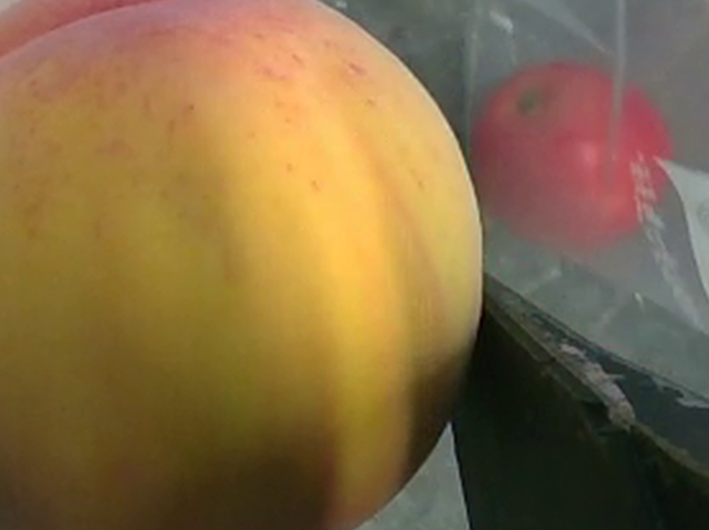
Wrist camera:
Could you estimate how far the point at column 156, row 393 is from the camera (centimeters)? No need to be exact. 10 cm
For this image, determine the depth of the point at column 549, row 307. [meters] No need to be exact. 0.52 m
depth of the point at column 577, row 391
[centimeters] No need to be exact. 10 cm
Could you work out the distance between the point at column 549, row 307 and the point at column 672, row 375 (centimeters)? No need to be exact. 10 cm
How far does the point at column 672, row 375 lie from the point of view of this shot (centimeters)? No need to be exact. 57 cm
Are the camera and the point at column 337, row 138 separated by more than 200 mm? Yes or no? No
